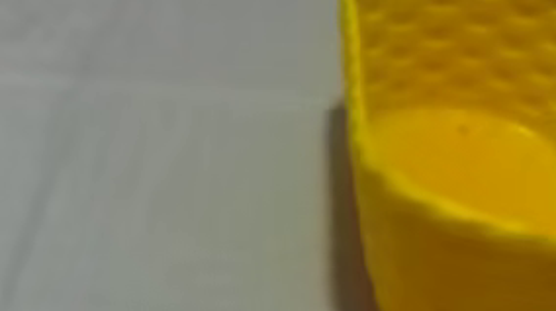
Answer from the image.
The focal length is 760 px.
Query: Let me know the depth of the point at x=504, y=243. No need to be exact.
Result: Approximately 10 in.
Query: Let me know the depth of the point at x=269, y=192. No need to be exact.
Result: Approximately 15 in.
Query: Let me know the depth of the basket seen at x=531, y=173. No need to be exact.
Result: Approximately 16 in.
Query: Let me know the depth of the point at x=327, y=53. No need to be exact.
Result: Approximately 20 in.
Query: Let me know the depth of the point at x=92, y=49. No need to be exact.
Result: Approximately 19 in.
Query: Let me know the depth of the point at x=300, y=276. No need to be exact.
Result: Approximately 14 in.
